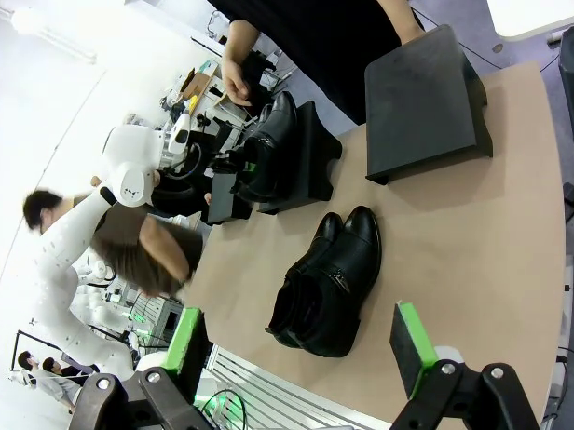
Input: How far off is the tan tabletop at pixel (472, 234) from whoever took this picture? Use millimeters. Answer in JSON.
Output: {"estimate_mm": 433}
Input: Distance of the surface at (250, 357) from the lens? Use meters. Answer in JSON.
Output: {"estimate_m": 0.735}
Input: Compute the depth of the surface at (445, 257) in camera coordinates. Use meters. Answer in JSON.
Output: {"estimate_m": 0.455}
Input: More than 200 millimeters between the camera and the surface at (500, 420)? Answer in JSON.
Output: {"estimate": false}
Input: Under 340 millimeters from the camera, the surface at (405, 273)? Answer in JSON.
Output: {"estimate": false}
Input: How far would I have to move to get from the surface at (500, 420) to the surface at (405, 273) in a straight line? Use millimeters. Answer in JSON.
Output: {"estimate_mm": 453}
